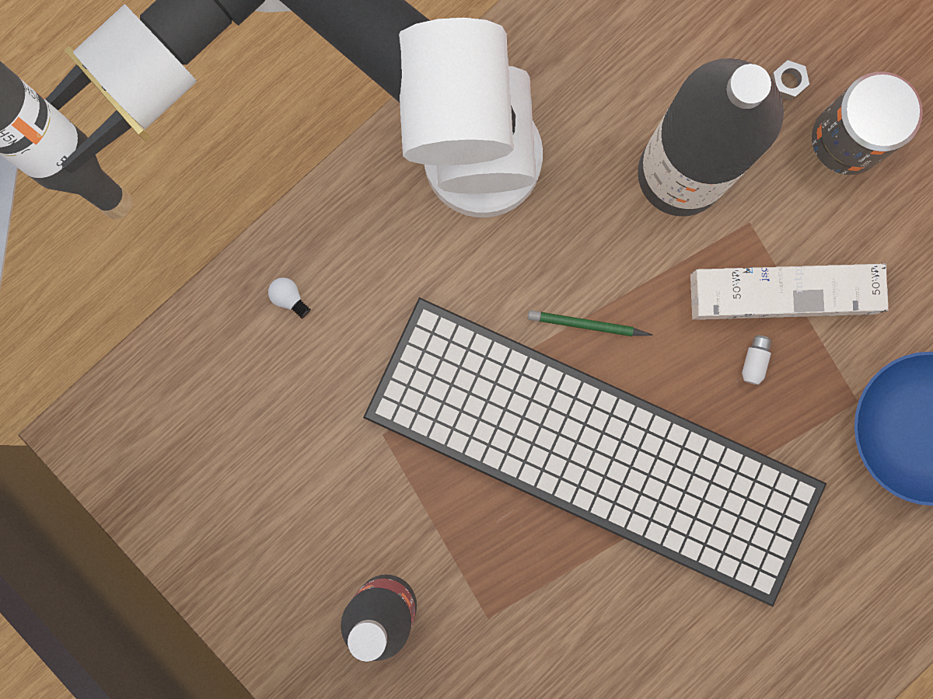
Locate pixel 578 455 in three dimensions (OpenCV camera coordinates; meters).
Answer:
(0.108, 0.102, 1.228)

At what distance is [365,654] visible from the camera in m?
1.00

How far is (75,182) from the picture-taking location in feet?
3.68

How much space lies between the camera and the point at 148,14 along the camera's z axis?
1.10 metres

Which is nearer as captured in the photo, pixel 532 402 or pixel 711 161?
pixel 711 161

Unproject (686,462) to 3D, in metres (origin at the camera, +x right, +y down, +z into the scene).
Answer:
(0.212, 0.109, 1.228)

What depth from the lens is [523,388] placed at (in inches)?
48.56

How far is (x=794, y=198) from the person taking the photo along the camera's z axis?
126.4cm

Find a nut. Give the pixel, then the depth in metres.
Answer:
(797, 73), 1.264 metres

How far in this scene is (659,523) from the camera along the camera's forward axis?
1.23 m

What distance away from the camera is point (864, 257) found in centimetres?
126.0

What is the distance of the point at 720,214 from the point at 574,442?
26.9cm

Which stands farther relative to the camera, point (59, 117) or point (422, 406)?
point (422, 406)

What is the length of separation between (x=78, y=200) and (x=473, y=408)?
3.800 feet

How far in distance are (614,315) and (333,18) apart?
1.337 feet

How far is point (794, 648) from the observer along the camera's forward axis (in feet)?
4.04

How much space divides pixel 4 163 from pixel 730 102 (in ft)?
4.99

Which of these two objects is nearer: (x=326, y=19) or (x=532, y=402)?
(x=326, y=19)

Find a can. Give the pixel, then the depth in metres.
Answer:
(867,123), 1.158 metres
